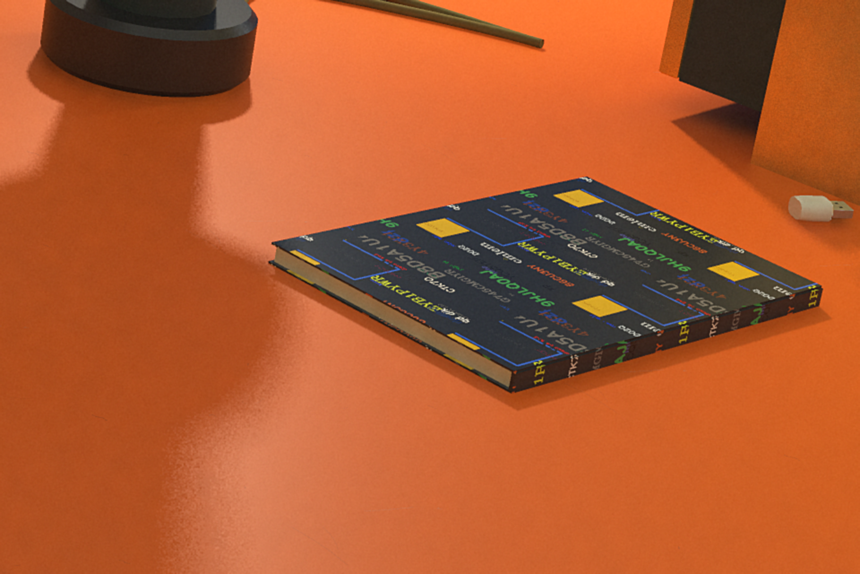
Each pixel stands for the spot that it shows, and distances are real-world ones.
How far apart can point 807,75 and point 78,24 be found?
366 millimetres

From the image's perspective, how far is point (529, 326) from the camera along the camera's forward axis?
118.6 centimetres

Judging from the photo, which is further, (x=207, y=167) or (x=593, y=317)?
(x=207, y=167)

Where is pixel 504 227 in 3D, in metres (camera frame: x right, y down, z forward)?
(0.034, -0.027, 1.290)

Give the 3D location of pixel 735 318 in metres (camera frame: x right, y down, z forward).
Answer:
(0.134, 0.014, 1.244)

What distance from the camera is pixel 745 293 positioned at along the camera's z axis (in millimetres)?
1263

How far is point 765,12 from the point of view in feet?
4.85

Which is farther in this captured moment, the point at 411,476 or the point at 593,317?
the point at 593,317

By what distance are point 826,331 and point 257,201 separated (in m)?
0.26

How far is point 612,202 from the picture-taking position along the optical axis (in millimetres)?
1346

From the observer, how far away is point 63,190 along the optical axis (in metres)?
1.27

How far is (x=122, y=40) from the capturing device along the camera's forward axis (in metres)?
1.39

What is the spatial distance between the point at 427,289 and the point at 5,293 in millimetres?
179

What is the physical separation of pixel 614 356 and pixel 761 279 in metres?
0.13

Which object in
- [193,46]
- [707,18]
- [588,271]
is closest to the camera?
[588,271]

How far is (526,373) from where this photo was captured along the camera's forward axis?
1144mm

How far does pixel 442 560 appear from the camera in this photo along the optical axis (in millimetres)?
997

